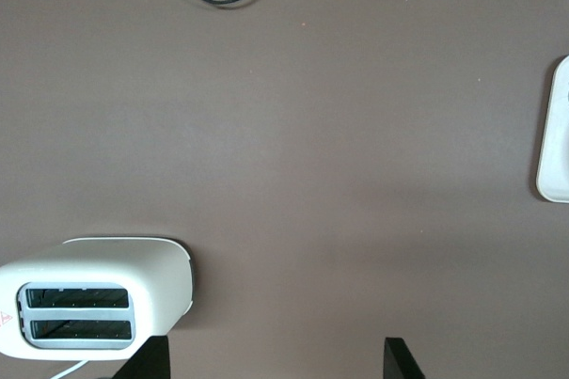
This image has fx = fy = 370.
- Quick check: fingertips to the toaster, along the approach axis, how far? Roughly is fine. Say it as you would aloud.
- thirty-two centimetres
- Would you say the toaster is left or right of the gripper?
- left
